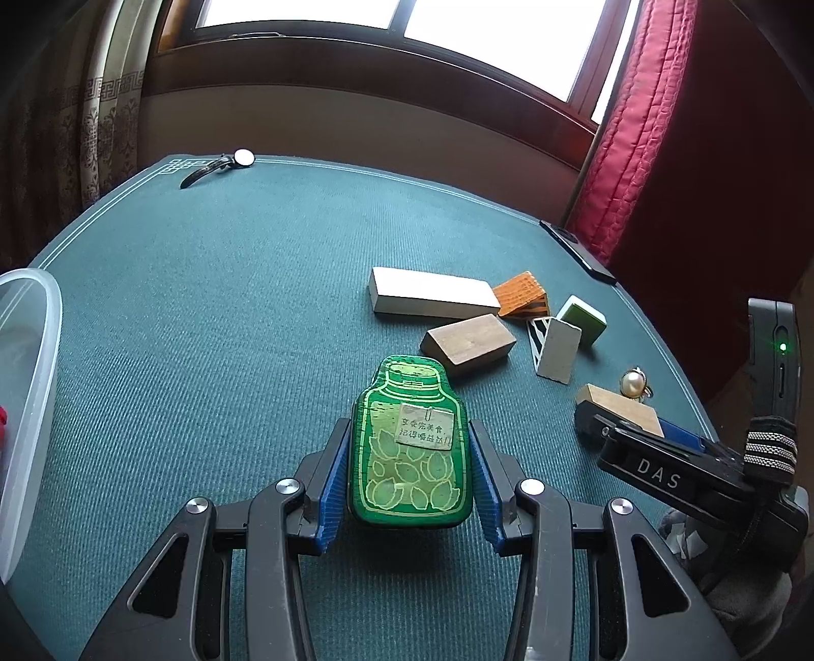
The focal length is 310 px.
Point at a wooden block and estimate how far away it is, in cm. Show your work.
Pixel: (464, 345)
Edges: (462, 320), (475, 369)
Size in pixels = sqrt((475 - 462)**2 + (369 - 320)**2) = 51 px
Actual size ~ 3.1 cm
Depth = focal length * actual size / size in pixels = 310 * 3.1 / 51 = 18.8 cm
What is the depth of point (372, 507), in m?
0.088
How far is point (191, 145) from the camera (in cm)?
46.4
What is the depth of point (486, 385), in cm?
18.2
